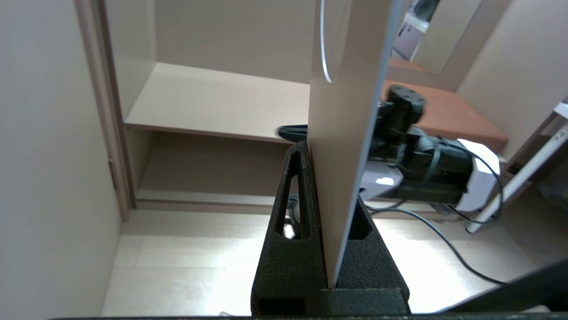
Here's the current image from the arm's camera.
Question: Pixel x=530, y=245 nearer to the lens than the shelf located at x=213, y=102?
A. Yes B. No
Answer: B

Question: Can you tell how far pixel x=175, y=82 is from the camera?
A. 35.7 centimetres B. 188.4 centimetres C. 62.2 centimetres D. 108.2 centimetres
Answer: D

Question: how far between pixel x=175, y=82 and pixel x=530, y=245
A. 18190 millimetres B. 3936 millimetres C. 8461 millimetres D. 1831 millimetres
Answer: D

